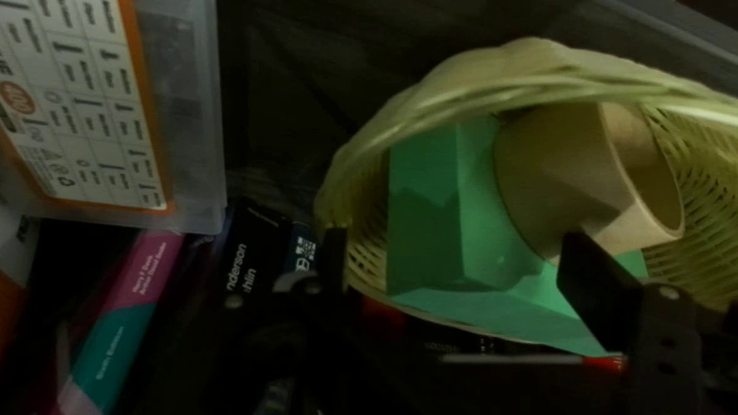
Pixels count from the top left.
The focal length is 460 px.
In the real scene, pixel (137, 242) and pixel (167, 14) are separated by 14.0 cm, point to point.
The distance between the camera and pixel (162, 78) comes out to 15.4 cm.
Relative to pixel (167, 14), pixel (443, 171) is further back by 2.6 cm.
Judging by eye, pixel (365, 277) is 20.2 cm from the camera.
Pixel (137, 242) is farther from the camera than pixel (636, 149) by 5.3 cm.
In this image, the depth of pixel (281, 156) is roughly 22.7 cm.
Pixel (365, 277) and pixel (162, 78) sit about 11.1 cm from each other.
As the crow flies, pixel (443, 171) to pixel (636, 149) is 8.6 cm.
